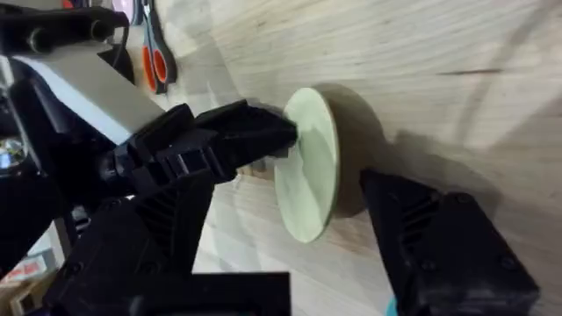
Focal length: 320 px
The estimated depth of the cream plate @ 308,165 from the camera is 243 millimetres.
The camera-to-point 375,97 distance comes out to 215 millimetres.
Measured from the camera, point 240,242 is 398 millimetres away.
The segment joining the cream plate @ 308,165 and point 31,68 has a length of 231 millimetres.
